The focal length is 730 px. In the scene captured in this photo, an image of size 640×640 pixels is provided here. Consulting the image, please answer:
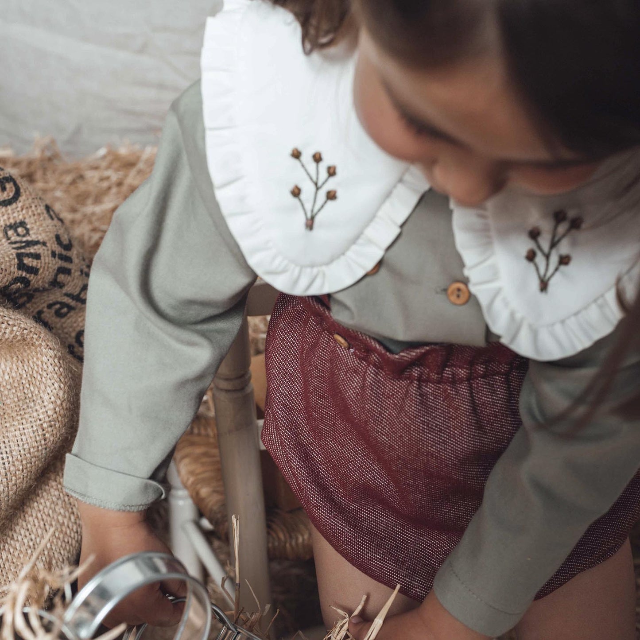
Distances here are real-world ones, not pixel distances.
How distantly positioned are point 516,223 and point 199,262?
0.21 metres

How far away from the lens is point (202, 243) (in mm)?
501

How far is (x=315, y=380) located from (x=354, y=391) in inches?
1.7

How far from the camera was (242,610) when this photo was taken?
553mm

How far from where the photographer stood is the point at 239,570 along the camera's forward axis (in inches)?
28.9

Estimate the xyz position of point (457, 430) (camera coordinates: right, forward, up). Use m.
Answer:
(0.10, 0.54, -0.08)

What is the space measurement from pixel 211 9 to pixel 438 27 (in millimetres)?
1120

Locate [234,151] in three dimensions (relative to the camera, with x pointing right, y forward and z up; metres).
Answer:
(-0.05, 0.45, 0.10)

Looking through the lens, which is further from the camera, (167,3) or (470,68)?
(167,3)

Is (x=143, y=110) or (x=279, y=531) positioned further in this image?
(x=143, y=110)

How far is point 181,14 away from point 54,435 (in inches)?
37.6

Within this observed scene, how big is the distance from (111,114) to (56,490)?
3.09ft

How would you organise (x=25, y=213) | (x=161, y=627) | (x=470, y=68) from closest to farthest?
1. (x=470, y=68)
2. (x=161, y=627)
3. (x=25, y=213)

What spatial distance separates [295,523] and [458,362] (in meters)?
0.34

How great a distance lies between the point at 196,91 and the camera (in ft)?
1.55

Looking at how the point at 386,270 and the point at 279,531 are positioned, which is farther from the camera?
the point at 279,531

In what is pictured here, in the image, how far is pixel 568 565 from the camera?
57 centimetres

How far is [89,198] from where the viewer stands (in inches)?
46.9

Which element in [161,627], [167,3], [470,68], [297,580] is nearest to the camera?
[470,68]

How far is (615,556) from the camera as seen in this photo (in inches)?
23.5

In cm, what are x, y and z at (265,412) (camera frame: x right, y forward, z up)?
(-5, 66, -8)

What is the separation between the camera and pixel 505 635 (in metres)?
0.94

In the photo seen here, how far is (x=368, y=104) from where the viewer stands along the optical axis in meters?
0.38
